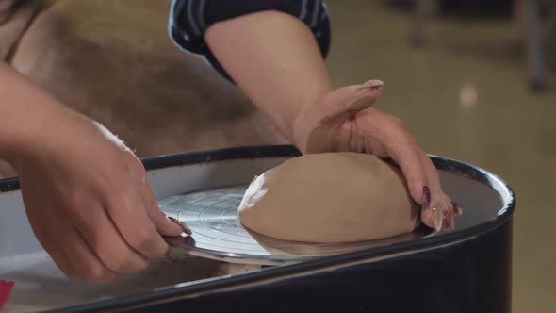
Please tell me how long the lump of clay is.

173mm

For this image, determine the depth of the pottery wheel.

1156mm

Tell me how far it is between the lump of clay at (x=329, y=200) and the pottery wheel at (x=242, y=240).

98mm

